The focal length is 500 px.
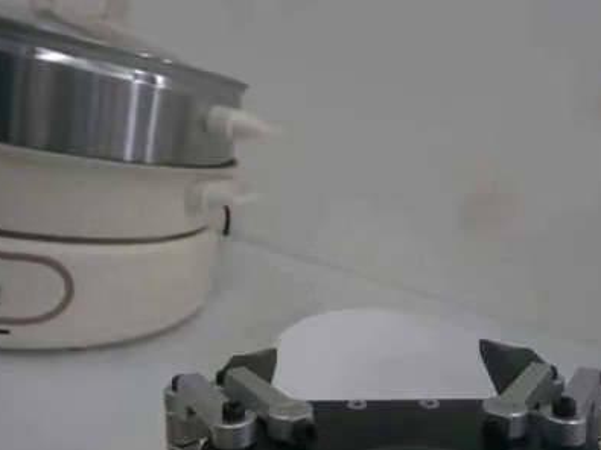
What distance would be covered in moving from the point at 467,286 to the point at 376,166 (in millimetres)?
215

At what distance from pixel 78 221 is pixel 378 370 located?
270mm

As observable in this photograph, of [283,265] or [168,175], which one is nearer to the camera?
[168,175]

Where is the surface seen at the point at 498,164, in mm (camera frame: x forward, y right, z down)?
(656, 268, -82)

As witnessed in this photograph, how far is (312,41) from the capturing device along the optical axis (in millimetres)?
727

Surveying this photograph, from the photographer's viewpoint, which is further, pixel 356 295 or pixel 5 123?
pixel 356 295

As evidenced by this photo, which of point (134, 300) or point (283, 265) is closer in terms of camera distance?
point (134, 300)

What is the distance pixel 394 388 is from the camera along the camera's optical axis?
0.418 m

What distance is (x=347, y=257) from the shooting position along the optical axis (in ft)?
2.420

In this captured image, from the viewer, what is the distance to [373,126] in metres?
0.703

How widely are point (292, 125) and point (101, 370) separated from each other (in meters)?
0.462

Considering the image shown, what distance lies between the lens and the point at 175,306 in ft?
1.440

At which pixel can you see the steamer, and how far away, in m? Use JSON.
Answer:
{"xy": [37, 104], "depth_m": 0.333}

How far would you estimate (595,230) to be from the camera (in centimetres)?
62.7

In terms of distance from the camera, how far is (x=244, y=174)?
77.3 cm

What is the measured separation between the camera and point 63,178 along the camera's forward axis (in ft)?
1.149

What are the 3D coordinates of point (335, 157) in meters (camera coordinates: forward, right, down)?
(0.726, 0.052, -0.097)

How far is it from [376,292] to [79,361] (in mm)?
386
